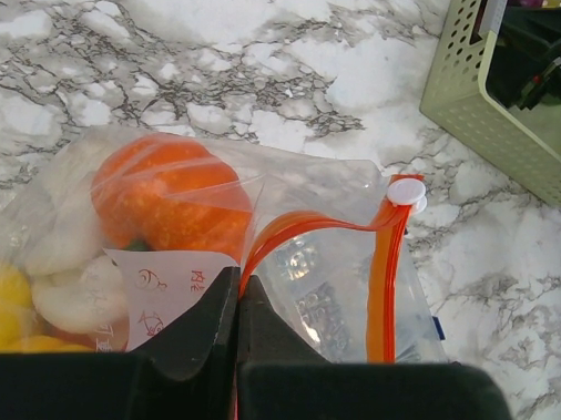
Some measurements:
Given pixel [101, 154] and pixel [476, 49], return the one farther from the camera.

Pixel [476, 49].

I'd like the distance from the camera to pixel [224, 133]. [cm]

Approx. 36.9 cm.

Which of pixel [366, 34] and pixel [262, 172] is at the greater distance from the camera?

Pixel [366, 34].

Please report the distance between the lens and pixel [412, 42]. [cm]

Approx. 48.6 cm.

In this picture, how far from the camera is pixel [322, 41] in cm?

Approx. 42.5 cm.

